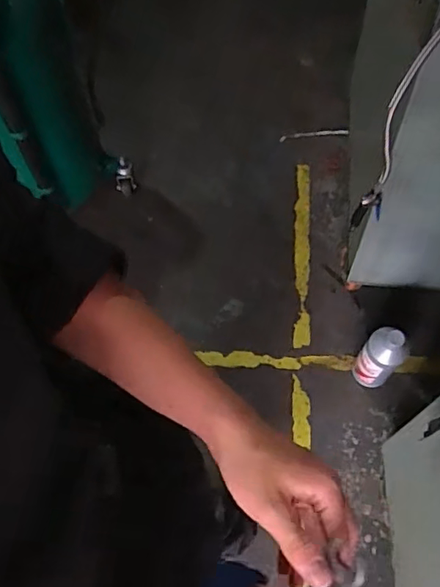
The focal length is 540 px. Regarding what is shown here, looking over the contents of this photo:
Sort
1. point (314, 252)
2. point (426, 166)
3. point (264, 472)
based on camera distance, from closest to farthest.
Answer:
point (264, 472) → point (426, 166) → point (314, 252)

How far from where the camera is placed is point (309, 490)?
381 mm

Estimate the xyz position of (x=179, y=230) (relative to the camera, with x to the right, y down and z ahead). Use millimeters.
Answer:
(-130, -200, 1731)

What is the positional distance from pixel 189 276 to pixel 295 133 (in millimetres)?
647

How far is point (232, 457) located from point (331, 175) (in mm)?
1579

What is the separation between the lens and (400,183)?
1.06m

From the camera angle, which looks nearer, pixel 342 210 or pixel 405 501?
pixel 405 501

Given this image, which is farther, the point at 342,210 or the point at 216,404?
the point at 342,210

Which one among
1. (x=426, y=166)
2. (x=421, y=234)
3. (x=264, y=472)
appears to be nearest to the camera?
(x=264, y=472)

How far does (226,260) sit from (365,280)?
1.639 feet

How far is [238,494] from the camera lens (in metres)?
0.38

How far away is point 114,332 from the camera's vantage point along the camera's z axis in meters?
0.39

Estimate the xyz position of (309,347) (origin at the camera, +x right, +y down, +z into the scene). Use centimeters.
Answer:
(25.9, 15.6, 155.8)

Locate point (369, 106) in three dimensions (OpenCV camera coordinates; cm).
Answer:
(48.9, -61.1, 178.2)

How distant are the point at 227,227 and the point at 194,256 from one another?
0.14 metres

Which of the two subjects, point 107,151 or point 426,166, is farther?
point 107,151

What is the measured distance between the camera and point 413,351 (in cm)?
149.1

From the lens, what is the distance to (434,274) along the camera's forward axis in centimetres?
127.4

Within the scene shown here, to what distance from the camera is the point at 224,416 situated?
15.28 inches

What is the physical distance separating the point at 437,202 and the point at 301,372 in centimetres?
60.7

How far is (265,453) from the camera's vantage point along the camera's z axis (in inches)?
14.96

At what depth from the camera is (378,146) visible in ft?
5.81

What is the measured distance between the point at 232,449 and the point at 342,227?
1344mm
